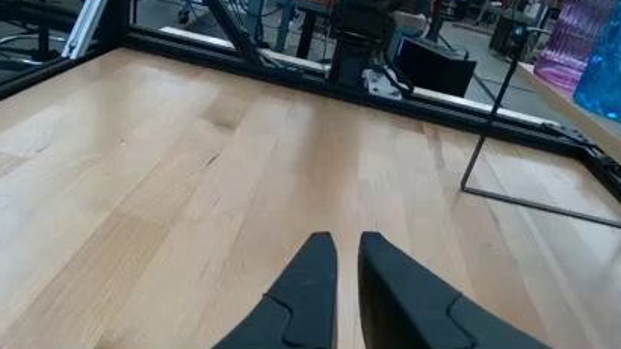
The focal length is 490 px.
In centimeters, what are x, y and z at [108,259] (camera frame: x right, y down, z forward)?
(-13.6, 5.7, 32.0)

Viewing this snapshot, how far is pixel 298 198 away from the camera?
45.0 centimetres

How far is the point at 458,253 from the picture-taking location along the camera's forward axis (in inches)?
16.89

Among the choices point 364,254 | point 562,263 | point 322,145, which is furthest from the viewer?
point 322,145

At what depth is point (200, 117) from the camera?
56.9cm

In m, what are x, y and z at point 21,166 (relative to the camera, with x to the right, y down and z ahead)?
(-0.239, -0.006, 0.393)

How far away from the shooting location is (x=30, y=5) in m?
0.758

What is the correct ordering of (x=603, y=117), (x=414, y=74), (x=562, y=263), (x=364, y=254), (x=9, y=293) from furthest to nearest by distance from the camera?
(x=414, y=74), (x=562, y=263), (x=603, y=117), (x=9, y=293), (x=364, y=254)

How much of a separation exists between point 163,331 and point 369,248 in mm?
220

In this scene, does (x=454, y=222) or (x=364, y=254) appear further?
(x=454, y=222)

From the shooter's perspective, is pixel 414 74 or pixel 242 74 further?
pixel 414 74

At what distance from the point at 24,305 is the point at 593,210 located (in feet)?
1.924

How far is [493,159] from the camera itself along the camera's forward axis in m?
0.659

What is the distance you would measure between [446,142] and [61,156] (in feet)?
1.580

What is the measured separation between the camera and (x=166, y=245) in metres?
0.347

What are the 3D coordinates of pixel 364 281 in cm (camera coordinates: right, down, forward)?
(1.0, 2.0, 9.2)

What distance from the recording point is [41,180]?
38.2 cm

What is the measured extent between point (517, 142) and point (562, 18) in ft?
1.126

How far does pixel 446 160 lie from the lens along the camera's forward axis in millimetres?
621

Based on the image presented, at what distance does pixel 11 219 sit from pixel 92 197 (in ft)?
0.203

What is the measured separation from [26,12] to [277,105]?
0.445 metres

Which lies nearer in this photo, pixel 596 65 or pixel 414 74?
pixel 596 65

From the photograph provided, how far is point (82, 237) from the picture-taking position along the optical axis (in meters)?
0.333
